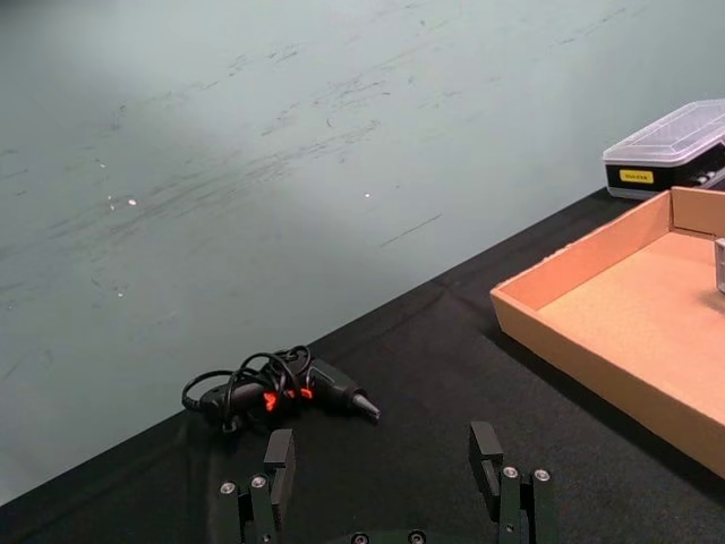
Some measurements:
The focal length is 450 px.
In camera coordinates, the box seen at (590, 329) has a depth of 331 millimetres.
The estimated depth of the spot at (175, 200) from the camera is 649 millimetres.
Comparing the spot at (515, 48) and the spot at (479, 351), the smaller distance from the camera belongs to the spot at (479, 351).
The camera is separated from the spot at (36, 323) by 643 millimetres.
